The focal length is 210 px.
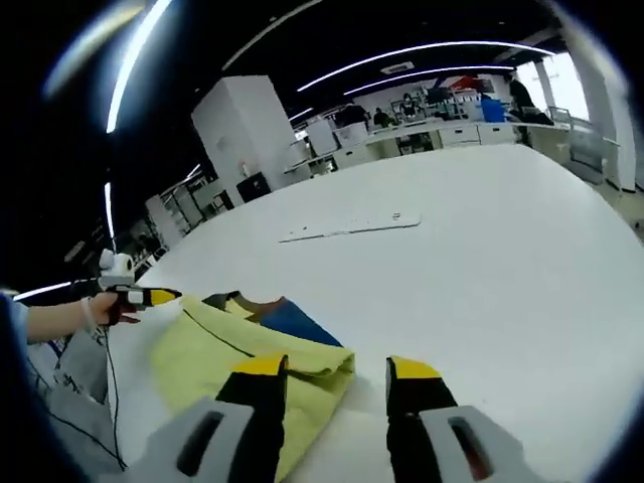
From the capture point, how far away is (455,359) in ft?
0.42

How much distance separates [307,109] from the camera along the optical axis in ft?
16.52

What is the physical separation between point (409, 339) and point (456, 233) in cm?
16.9

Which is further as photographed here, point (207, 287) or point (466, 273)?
point (207, 287)

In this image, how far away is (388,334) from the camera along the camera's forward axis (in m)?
0.17

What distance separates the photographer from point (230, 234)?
2.355ft

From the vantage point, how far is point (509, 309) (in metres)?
0.14

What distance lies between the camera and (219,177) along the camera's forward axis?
2727 millimetres

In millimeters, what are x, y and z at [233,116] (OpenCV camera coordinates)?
(-1282, -1830, 2047)

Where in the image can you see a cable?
(116,406)

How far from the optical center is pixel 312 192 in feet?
2.41

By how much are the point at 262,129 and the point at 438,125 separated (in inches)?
87.29

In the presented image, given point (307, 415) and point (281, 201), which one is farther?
point (281, 201)

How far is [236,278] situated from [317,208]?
0.912ft

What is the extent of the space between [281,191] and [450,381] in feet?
3.62

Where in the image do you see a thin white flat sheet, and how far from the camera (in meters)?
(347, 226), 0.385 meters

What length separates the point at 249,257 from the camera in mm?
455

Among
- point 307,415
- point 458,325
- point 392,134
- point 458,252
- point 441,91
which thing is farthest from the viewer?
point 441,91

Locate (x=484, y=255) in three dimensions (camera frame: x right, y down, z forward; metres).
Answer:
(0.173, -0.004, 0.199)
